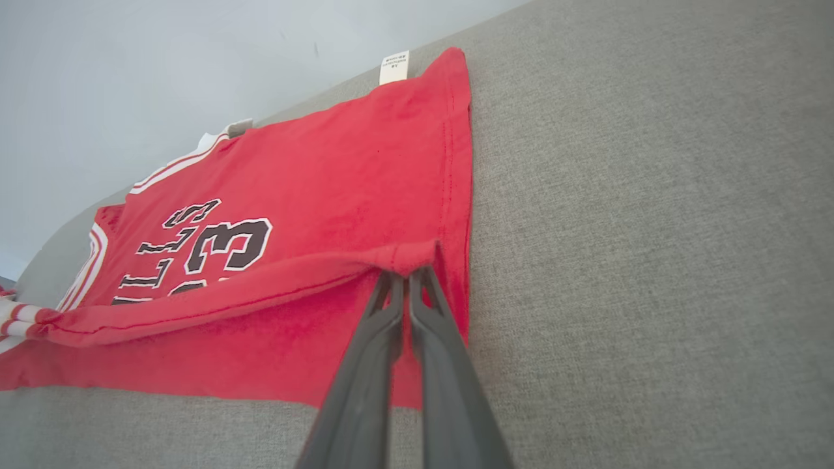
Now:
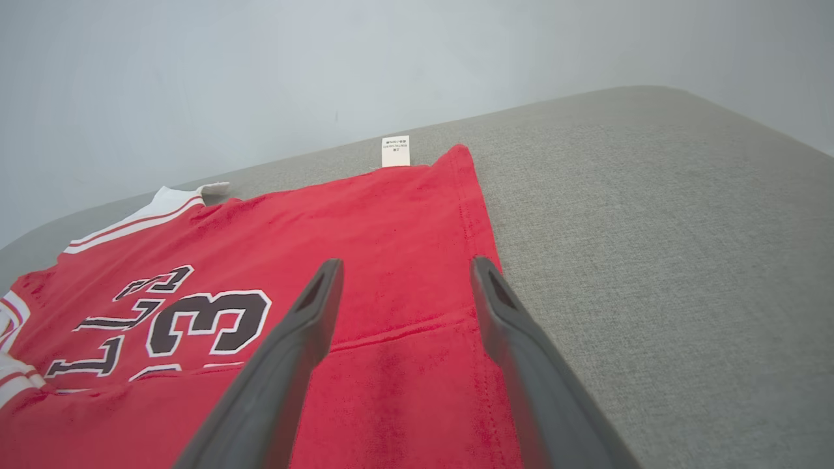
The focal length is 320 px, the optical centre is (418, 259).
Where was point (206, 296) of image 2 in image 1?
moved
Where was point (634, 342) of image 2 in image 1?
[705, 434]
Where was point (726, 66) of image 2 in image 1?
out of view
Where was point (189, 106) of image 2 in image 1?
[149, 67]
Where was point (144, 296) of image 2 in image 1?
moved
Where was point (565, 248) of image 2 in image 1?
[612, 269]
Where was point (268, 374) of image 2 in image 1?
on the gripper
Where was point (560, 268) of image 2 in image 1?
[604, 304]
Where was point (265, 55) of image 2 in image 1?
out of view
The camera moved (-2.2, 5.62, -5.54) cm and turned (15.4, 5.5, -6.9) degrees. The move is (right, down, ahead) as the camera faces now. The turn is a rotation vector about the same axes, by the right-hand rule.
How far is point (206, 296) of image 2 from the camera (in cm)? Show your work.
Same point in image 1: it moved, so can't triangulate
Depth ≈ 21.6 cm
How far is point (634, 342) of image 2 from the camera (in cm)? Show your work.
Same point in image 1: (705, 434)
Lens distortion: too large to triangulate
Depth ≈ 14.4 cm
